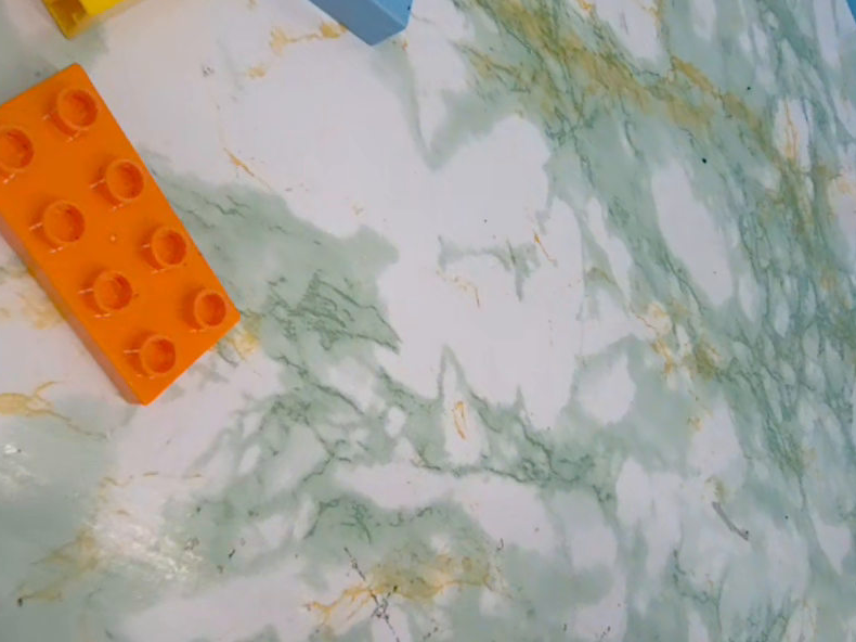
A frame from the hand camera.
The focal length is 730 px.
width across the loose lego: 3.3 cm
